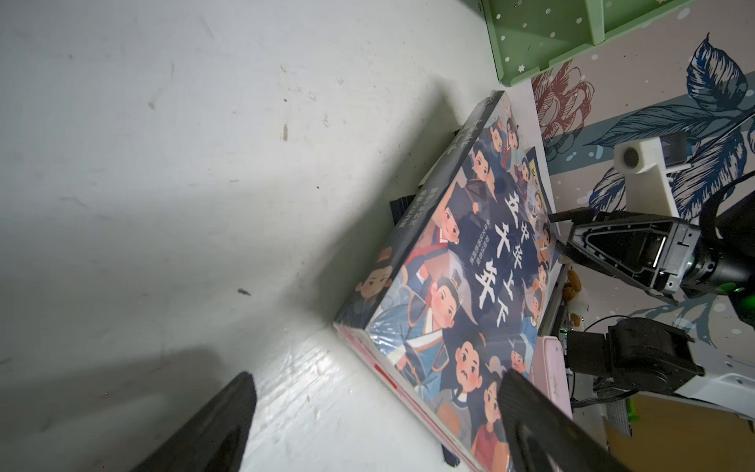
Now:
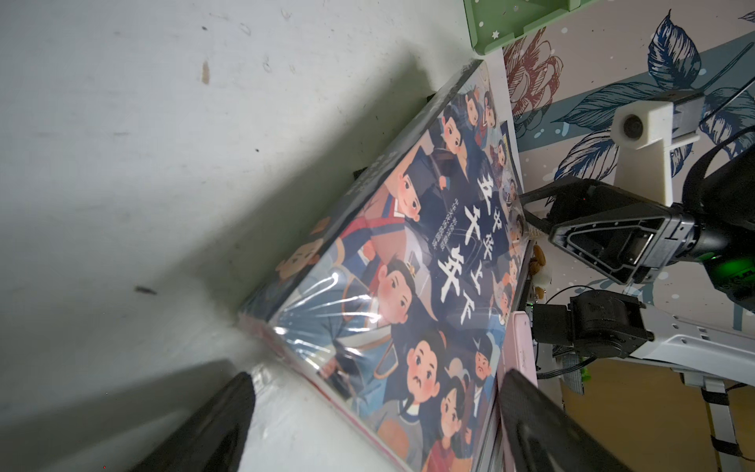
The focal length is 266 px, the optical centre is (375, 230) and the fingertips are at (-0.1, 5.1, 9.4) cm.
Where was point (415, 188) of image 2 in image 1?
[454, 217]
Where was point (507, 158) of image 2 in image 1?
[533, 174]
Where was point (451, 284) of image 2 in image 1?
[487, 293]
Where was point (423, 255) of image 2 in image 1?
[463, 271]
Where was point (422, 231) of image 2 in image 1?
[462, 251]
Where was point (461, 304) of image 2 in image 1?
[496, 309]
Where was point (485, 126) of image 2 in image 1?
[509, 149]
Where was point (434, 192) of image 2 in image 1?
[470, 218]
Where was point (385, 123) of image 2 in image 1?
[417, 158]
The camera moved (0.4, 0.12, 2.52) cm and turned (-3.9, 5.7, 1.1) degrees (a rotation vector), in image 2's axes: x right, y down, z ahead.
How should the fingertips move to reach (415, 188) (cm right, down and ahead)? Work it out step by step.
In image 1: (454, 217)
Lens distortion: small, but non-square pixels can throw off triangulation
Estimated depth ≈ 13.5 cm
Right of the camera = (x − centre x) × depth ÷ focal length = (415 − 375) × 13.5 ÷ 266 = 2.0 cm
Down from the camera = (y − centre y) × depth ÷ focal length = (188 − 230) × 13.5 ÷ 266 = -2.1 cm
From the fingertips = (right, down, depth) − fingertips = (2.0, -2.1, 13.5) − (-0.1, 5.1, 9.4) = (2.1, -7.2, 4.1) cm
Between the fingers? no
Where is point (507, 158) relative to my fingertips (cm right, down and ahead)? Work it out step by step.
In image 1: (533, 174)
Lens distortion: small
With the camera's turn undone = (533, 174) rotated by (3.9, -5.7, -1.1) degrees = (500, 156)
Disparity in x = 500 − 507 = -7 px, too small to triangulate
Estimated depth ≈ 24.6 cm
Right of the camera ≈ 12.2 cm
Down from the camera ≈ -6.2 cm
From the fingertips = (right, down, depth) − fingertips = (12.2, -6.2, 24.6) − (-0.1, 5.1, 9.4) = (12.3, -11.3, 15.2) cm
Between the fingers? no
